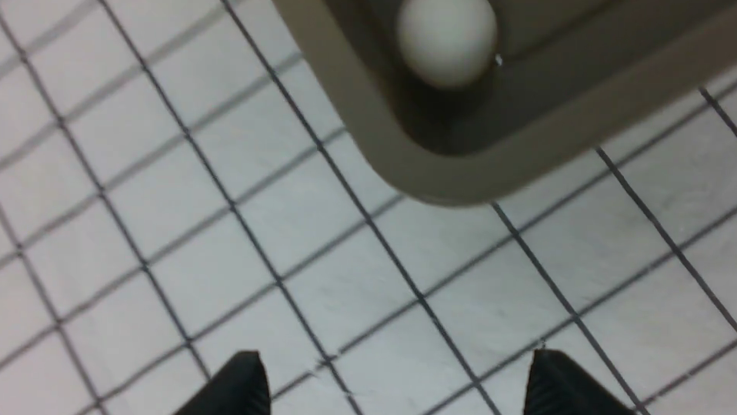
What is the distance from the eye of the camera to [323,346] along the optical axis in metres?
0.29

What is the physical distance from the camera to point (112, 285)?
1.021ft

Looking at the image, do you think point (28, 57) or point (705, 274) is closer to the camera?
point (705, 274)

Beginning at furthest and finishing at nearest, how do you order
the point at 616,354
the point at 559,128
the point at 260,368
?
the point at 616,354 > the point at 559,128 > the point at 260,368

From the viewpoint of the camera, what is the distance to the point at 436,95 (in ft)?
0.99

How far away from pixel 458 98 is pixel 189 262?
0.452ft

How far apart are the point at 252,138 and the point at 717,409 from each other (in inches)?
8.63

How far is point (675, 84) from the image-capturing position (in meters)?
0.20

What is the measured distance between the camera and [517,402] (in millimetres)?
272

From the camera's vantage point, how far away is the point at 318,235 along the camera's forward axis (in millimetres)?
300

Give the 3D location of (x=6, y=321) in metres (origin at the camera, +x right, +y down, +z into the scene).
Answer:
(-0.163, 0.051, 0.316)

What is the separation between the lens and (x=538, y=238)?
0.28 m

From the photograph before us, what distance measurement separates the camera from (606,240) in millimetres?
279

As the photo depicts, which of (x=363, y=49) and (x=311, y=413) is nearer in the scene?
(x=363, y=49)

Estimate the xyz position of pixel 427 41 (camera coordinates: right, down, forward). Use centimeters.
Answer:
(2.4, -6.6, 27.9)

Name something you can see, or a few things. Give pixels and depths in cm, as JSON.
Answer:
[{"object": "box", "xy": [358, 95], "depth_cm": 21.2}, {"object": "lone ball", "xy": [447, 31], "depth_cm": 27.7}]

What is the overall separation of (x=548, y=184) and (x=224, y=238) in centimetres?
14.2

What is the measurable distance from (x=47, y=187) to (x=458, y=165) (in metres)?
0.21
